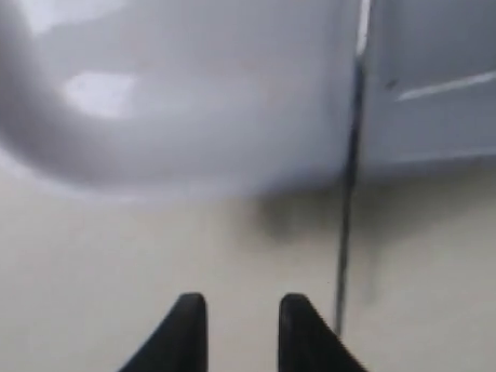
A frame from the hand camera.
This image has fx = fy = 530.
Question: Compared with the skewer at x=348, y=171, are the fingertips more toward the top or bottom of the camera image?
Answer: Bottom.

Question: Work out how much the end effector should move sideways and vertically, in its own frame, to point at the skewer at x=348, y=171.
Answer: 1.0 inches right and 1.2 inches up.

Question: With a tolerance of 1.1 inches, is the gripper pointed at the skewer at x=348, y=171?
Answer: Nope.

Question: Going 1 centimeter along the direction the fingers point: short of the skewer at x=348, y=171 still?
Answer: Yep.

